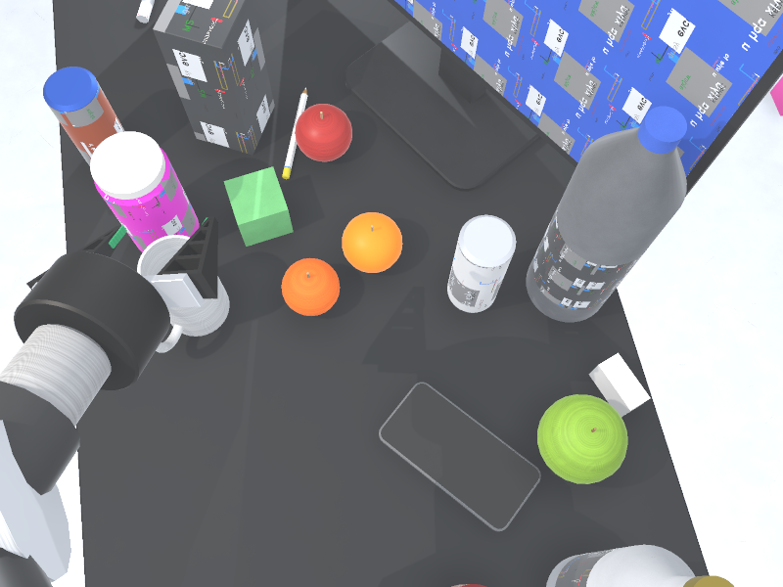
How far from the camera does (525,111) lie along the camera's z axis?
811mm

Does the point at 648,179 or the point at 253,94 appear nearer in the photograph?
the point at 648,179

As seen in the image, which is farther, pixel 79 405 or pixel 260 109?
pixel 260 109

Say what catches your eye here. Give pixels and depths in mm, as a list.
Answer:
- can (480, 262): 706 mm
- phone (460, 456): 766 mm

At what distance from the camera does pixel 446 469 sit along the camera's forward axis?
2.499 ft

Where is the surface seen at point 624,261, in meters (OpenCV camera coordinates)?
(0.203, -0.028, 0.676)

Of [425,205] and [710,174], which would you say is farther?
[710,174]

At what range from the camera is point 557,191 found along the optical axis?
88.2cm

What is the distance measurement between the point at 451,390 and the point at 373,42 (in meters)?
0.444

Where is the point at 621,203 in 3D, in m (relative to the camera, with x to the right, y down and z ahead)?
(0.178, -0.069, 0.598)

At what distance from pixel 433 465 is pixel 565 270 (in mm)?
229

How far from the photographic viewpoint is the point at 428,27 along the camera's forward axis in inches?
33.54

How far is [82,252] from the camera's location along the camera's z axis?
44.5 centimetres

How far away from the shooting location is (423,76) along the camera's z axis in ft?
3.027

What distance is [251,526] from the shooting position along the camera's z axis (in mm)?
747

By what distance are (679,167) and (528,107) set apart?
24.4 cm

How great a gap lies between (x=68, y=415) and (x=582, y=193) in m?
0.411

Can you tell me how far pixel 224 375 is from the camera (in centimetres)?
80.0
